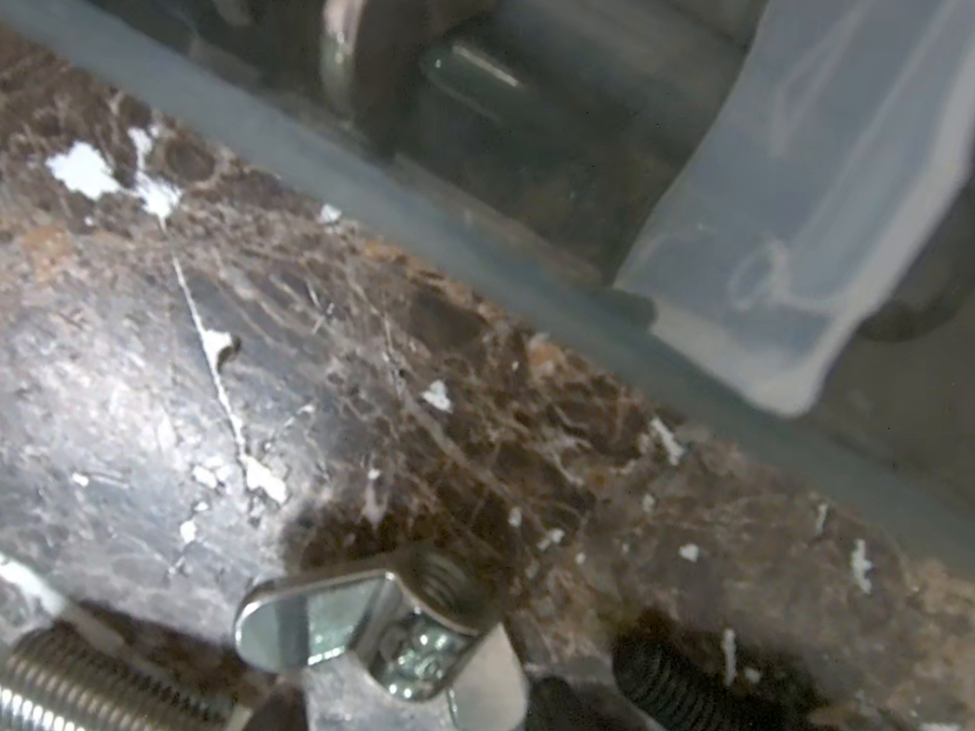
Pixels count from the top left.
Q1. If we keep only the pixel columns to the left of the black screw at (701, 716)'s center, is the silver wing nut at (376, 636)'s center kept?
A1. yes

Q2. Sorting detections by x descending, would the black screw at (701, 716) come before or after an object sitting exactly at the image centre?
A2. before

